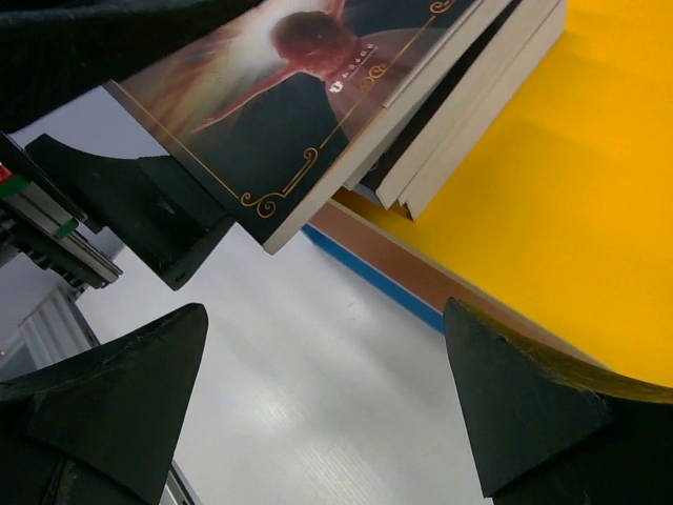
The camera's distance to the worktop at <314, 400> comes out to nineteen inches.
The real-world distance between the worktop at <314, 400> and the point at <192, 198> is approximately fourteen inches.
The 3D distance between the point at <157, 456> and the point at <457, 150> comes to seven inches.
